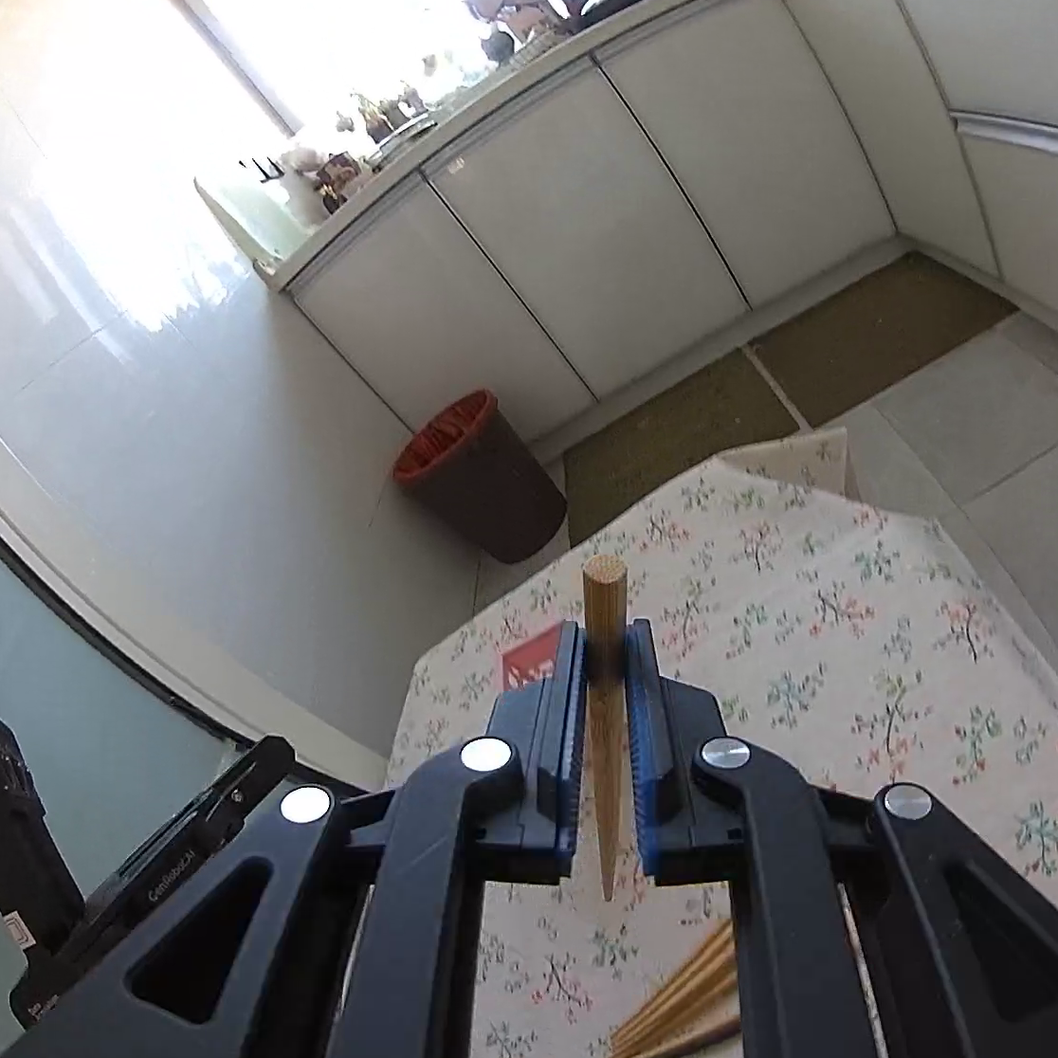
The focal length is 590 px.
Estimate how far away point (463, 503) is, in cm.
111.2
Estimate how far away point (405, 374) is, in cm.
123.3
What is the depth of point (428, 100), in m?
1.348
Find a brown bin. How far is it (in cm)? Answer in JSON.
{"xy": [465, 465], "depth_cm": 106.0}
